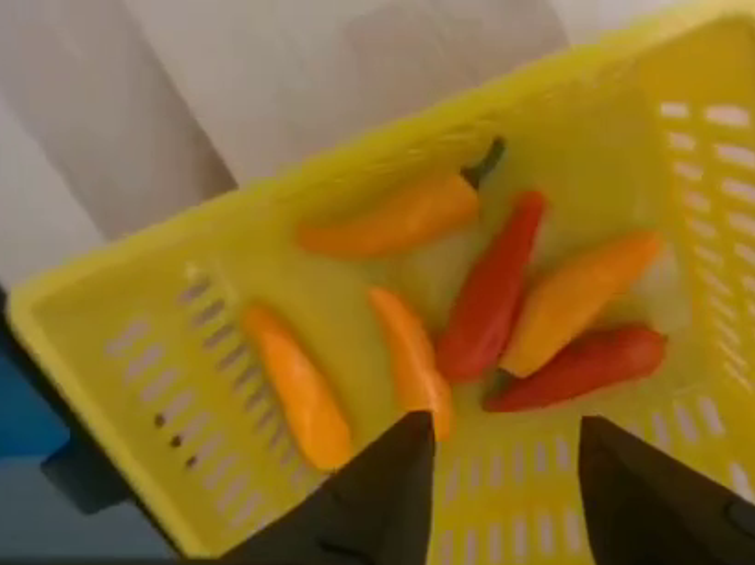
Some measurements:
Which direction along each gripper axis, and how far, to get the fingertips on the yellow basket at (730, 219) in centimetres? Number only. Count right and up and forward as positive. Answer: 4.4, 3.5, 2.3
